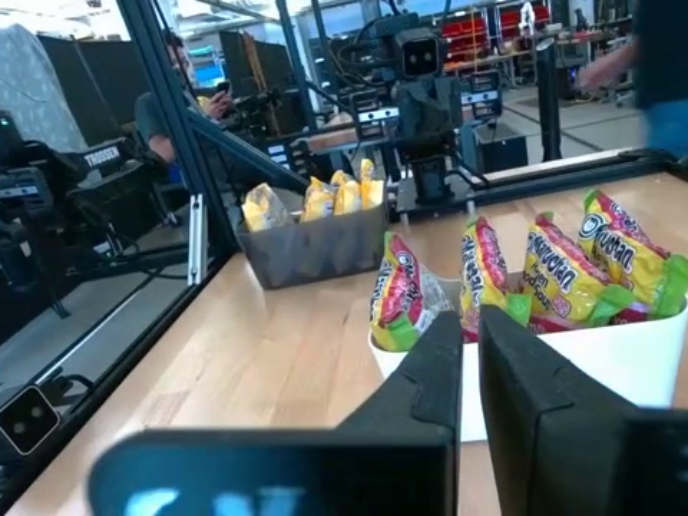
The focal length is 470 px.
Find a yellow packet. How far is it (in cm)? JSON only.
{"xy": [265, 214], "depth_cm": 58.2}
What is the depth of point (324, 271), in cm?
60.3
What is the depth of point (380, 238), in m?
0.59
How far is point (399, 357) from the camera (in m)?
0.27
